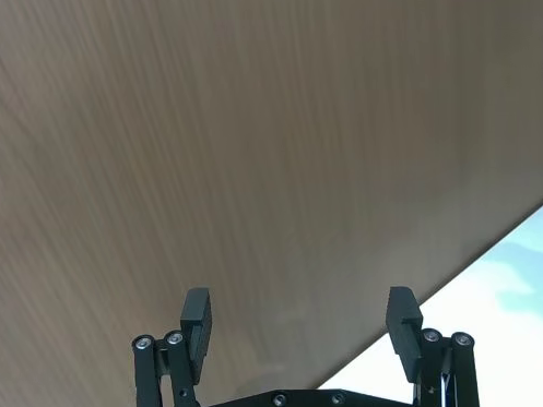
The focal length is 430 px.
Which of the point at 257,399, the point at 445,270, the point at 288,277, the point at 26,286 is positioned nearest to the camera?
the point at 257,399

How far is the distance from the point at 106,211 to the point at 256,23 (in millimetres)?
157

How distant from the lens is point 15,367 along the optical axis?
255mm

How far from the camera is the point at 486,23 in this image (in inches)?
17.17

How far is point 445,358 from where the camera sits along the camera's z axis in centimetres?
15.1

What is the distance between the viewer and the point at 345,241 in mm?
393

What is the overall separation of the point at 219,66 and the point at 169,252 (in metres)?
0.129

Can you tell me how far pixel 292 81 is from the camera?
31.8 centimetres

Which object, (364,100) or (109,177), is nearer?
(109,177)

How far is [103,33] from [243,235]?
162 millimetres

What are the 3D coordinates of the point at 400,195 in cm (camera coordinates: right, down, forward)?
(12.7, -0.7, 42.2)

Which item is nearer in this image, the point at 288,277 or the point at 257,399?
the point at 257,399

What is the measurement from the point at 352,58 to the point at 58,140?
0.226 m

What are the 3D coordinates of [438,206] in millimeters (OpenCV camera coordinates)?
(183, 4, 465)

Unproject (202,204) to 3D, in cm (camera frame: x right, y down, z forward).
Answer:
(-4.7, 0.1, 30.0)

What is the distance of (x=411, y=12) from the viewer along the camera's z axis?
1.217ft

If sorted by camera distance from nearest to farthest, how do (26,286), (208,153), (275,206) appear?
(26,286) < (208,153) < (275,206)

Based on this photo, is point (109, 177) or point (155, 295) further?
point (155, 295)

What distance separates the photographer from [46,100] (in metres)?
0.232

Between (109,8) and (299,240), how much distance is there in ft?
0.707

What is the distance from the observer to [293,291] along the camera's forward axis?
370 millimetres

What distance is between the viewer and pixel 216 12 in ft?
0.896

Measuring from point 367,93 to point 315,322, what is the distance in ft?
0.690
